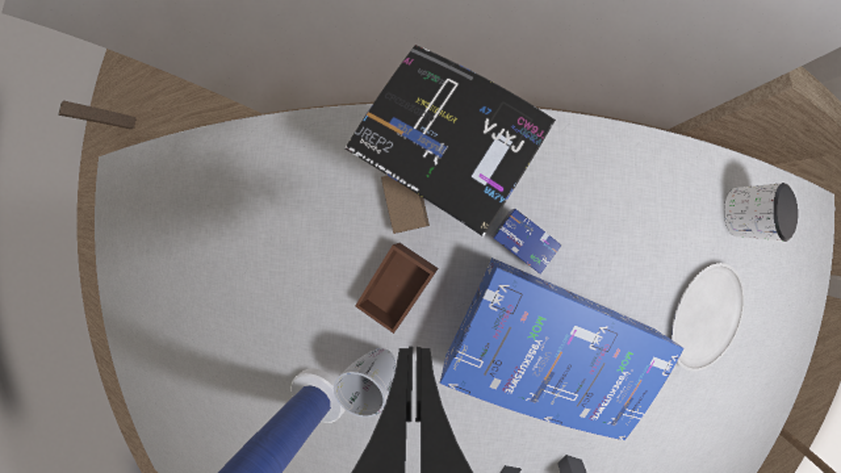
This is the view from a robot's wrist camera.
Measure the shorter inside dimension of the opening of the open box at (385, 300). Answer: Roughly 2 inches
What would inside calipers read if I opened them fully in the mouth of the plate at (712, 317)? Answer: Roughly 6 inches
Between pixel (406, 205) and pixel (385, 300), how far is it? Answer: Roughly 5 inches
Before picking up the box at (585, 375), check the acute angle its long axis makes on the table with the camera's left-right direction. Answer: Roughly 22°
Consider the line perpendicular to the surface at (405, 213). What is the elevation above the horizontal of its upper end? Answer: Roughly 90°
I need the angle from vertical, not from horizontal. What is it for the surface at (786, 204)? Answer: Roughly 90°
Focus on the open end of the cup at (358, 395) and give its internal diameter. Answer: Roughly 2 inches
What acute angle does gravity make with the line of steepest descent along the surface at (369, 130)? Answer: Roughly 90°
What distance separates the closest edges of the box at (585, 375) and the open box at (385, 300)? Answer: Roughly 2 inches
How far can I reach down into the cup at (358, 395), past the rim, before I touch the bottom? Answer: Roughly 3 inches
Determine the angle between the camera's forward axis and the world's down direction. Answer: Roughly 10°
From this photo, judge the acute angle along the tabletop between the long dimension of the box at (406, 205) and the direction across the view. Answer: Roughly 77°
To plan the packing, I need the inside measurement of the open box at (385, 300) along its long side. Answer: Roughly 3 inches
